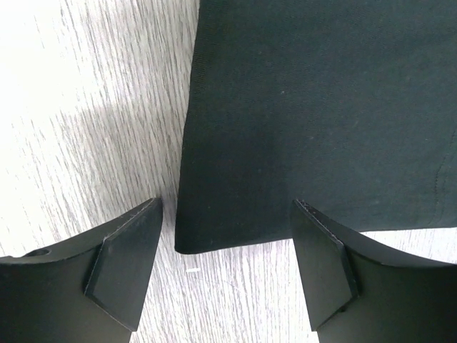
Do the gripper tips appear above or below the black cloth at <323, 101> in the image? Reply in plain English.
In the image, the gripper tips are below the black cloth at <323, 101>.
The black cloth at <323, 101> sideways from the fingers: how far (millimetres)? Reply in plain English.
Seen from the wrist camera, the black cloth at <323, 101> is offset from the fingertips by 56 mm to the right.
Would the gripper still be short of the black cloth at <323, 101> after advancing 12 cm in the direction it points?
No.
